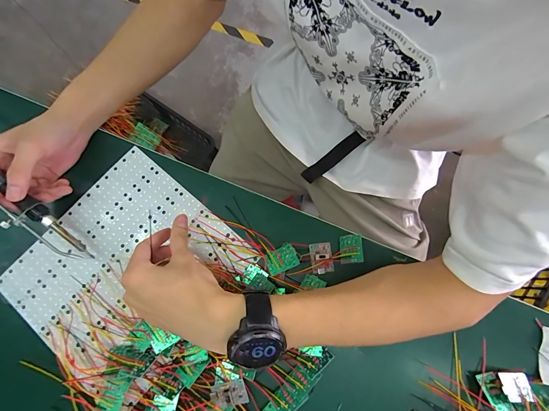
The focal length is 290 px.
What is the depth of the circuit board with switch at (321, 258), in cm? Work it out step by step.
Edges: (318, 243), (323, 274)
Physical span ≈ 3.8 cm
Span in the image = √((323 − 318)² + (274 − 243)²) = 31 px
Depth = focal length × physical span ÷ span in the image = 290 × 3.8 ÷ 31 = 35.5 cm
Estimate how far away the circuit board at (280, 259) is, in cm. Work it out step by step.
Edges: (265, 267), (296, 252)
Physical span ≈ 3.9 cm
Span in the image = √((296 − 265)² + (267 − 252)²) = 34 px
Depth = focal length × physical span ÷ span in the image = 290 × 3.9 ÷ 34 = 33.3 cm
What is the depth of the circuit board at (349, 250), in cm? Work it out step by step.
Edges: (351, 234), (351, 263)
Physical span ≈ 3.5 cm
Span in the image = 263 − 234 = 29 px
Depth = focal length × physical span ÷ span in the image = 290 × 3.5 ÷ 29 = 35.0 cm
